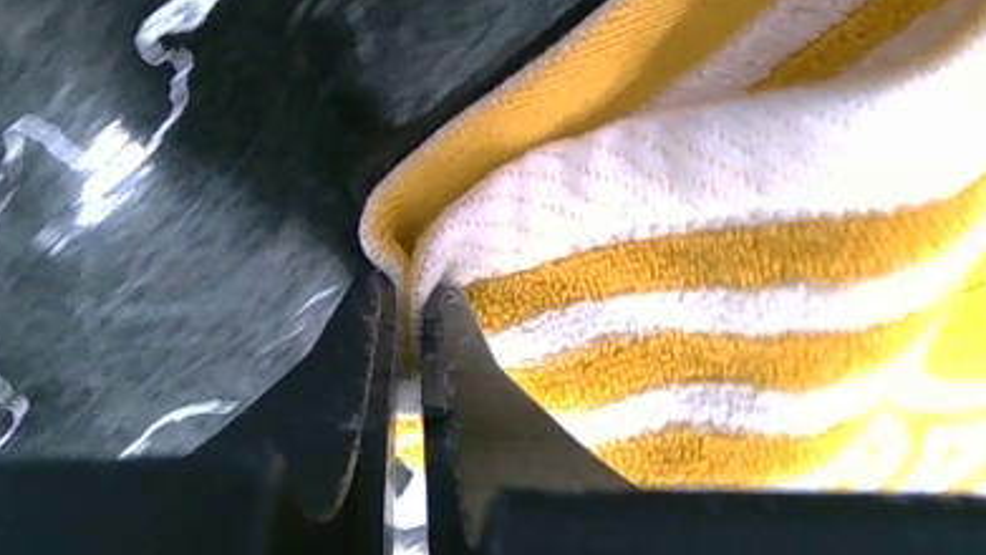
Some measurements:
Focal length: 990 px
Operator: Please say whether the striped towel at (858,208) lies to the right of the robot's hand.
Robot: yes
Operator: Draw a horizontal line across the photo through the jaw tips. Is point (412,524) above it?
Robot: no
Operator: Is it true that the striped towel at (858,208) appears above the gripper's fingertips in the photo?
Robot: yes
